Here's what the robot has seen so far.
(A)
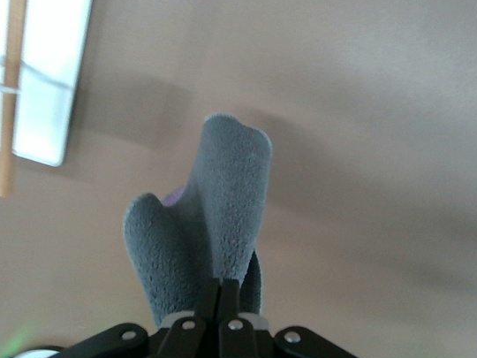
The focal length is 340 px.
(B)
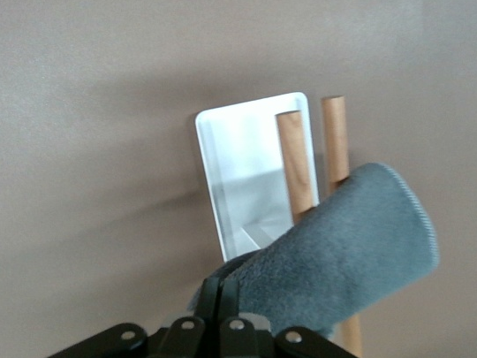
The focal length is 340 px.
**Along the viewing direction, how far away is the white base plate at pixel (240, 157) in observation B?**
Approximately 13 inches.

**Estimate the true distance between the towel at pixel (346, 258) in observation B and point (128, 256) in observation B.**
My estimate is 8 inches.

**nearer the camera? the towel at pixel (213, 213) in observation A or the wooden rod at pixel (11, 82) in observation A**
The towel, it seems.

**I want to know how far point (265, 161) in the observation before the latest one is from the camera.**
Around 8 inches.

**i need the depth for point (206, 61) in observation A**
Looks like 17 inches.

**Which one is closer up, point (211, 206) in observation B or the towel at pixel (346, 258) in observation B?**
the towel at pixel (346, 258) in observation B

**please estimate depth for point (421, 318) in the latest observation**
Looks like 18 inches.

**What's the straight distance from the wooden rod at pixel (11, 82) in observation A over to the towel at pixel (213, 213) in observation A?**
I get 10 inches.

